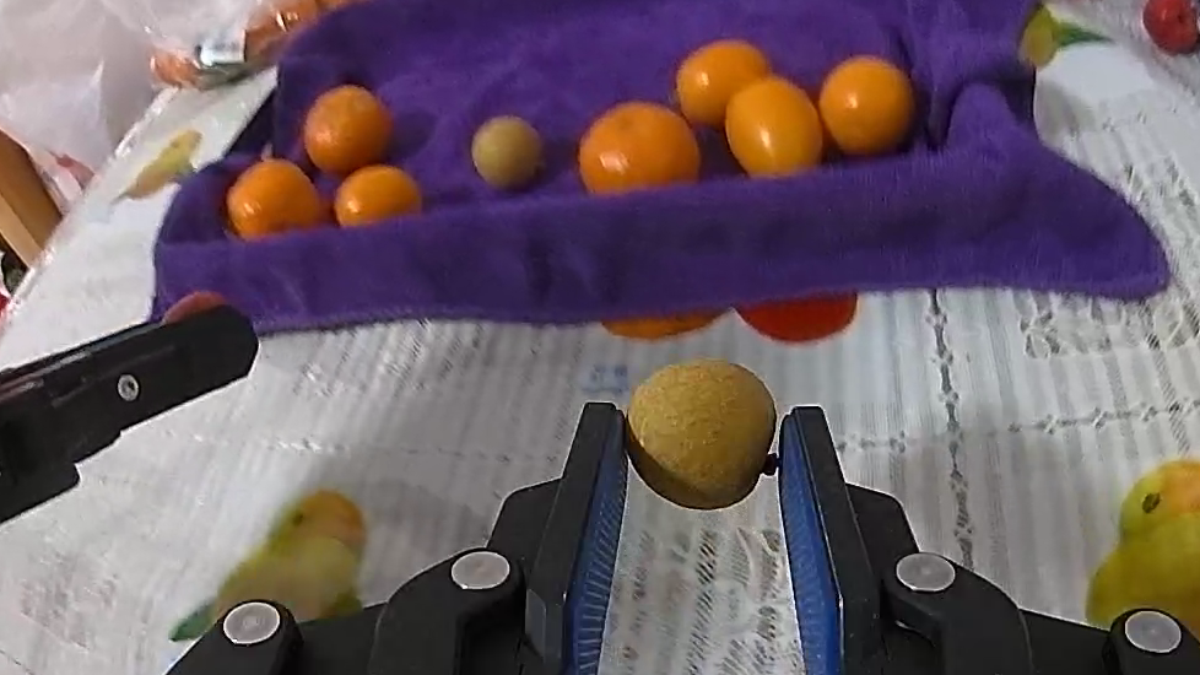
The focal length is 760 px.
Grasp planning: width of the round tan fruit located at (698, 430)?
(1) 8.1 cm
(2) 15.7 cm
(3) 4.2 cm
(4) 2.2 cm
4
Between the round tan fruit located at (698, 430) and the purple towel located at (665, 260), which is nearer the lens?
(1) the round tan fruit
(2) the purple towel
1
